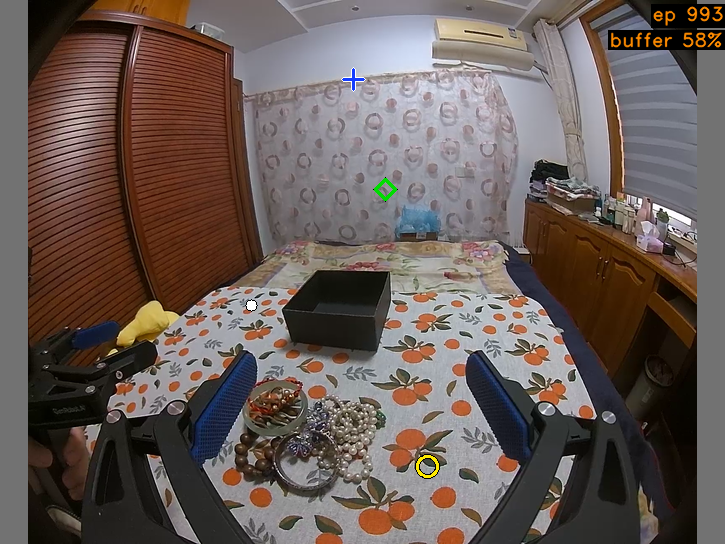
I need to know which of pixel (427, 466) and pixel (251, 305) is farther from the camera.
Pixel (251, 305).
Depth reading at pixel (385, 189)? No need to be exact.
2.1m.
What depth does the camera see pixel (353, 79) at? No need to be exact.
1.7m.
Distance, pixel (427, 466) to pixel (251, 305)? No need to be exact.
0.4m.
